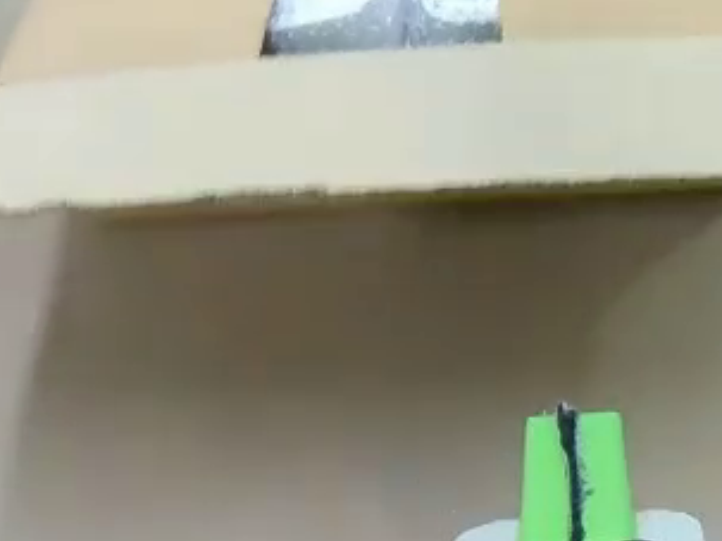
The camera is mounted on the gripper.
Which is nearest the camera out of point (525,263) and point (611,60)?
Answer: Point (611,60).
Which is nearest the camera out of point (651,17) and point (187,344)?
Answer: Point (651,17).
Checking: how far is point (98,384) from my camera right now?
Answer: 404 millimetres.
For the log: distance between point (229,470) and point (98,384)?
Answer: 83 millimetres.
Quick one: depth of point (608,241)?
Answer: 393 millimetres.
